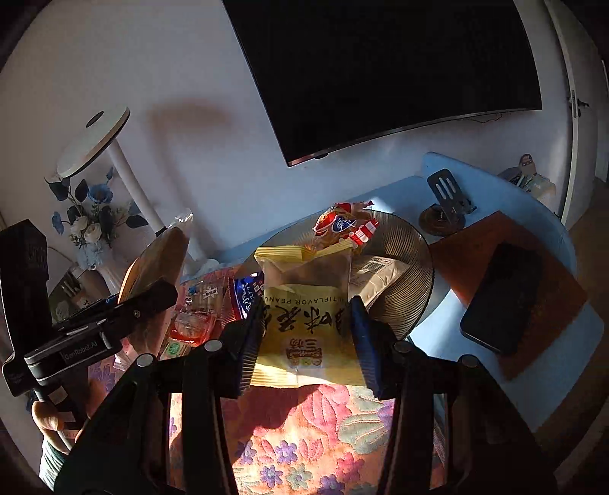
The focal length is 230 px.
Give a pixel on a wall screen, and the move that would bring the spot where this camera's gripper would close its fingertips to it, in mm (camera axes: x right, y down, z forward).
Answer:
(380, 72), offset (138, -351, 198)

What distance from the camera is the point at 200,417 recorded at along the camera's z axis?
45 millimetres

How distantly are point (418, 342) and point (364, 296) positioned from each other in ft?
0.315

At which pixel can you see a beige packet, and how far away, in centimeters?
[377, 270], 26.0 centimeters

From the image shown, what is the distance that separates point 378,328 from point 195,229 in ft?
1.748

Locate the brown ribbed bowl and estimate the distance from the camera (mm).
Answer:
[407,258], 278 mm

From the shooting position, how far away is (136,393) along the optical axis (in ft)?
0.157

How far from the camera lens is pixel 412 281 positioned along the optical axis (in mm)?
245

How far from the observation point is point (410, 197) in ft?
1.621

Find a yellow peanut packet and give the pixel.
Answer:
(304, 323)

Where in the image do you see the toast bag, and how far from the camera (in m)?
[159, 258], 0.155 m

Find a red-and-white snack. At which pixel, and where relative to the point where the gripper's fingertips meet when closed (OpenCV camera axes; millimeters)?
(342, 224), offset (45, -61, 151)

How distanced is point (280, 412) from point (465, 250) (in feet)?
1.085

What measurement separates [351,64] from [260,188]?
0.327 metres

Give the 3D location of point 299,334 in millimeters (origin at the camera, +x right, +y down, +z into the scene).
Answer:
(-2, 43, 108)

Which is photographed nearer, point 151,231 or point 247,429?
point 247,429

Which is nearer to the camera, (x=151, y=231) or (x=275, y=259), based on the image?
(x=275, y=259)

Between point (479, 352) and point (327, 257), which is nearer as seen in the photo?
point (327, 257)

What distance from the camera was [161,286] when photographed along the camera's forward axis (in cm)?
14.4

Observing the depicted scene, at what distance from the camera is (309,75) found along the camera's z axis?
1.041 ft

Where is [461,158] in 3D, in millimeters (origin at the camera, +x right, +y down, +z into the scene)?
(475, -262, 564)

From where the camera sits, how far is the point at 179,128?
40.0 centimetres

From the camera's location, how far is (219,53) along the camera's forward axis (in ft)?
1.090
